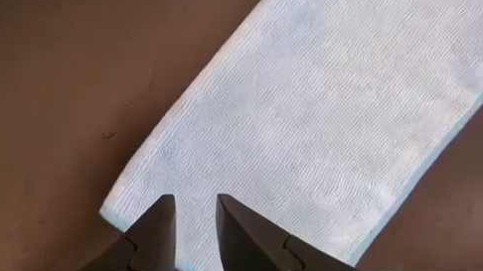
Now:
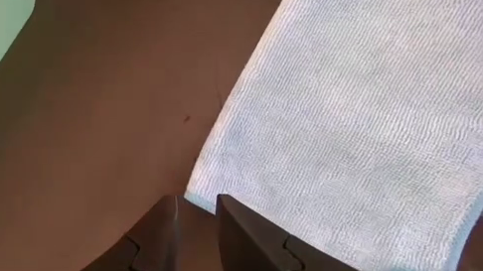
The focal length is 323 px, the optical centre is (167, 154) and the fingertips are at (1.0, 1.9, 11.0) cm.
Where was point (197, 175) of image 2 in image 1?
[118, 191]
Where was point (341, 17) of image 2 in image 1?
[288, 59]
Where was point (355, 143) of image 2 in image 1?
[277, 183]
